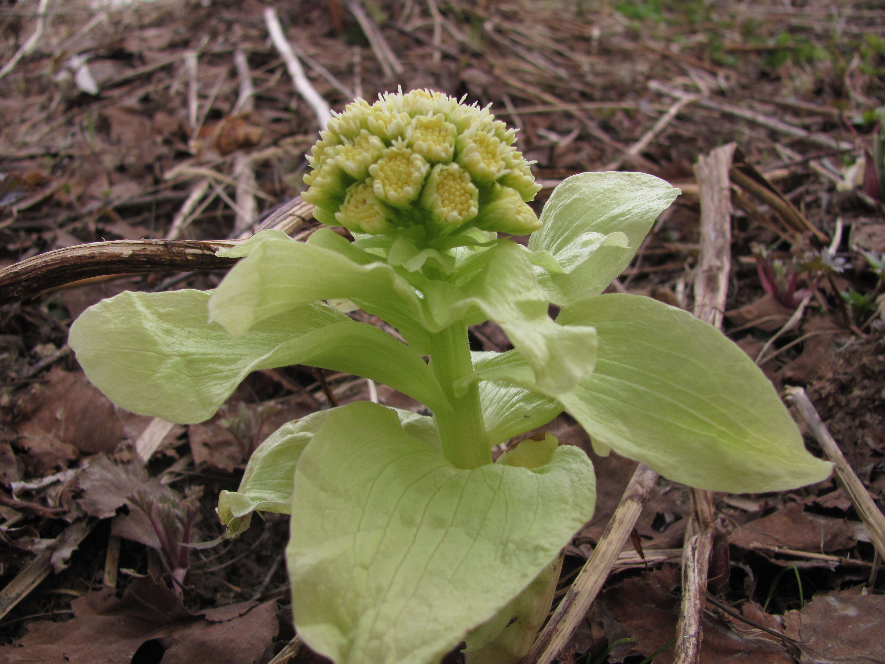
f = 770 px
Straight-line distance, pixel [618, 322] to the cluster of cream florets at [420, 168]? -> ~2.3 in
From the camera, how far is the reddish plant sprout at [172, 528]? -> ~8.8 in
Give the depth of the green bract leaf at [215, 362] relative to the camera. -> ~7.7 in
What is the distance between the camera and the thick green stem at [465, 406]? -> ~7.9 in
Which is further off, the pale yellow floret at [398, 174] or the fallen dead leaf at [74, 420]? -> the fallen dead leaf
